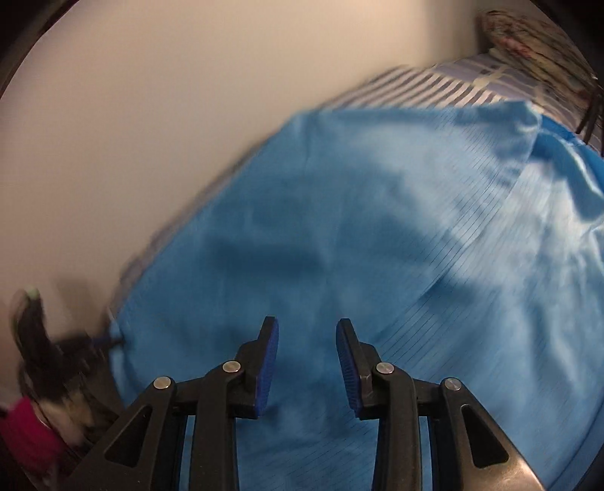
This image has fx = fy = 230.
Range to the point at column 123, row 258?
I'd say 0.29m.
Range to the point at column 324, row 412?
I'd say 0.15m.
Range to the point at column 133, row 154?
I'd say 0.22m.
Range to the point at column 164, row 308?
I'd say 0.22m.
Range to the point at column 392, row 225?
I'd say 0.19m.
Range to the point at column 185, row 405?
I'd say 0.06m.
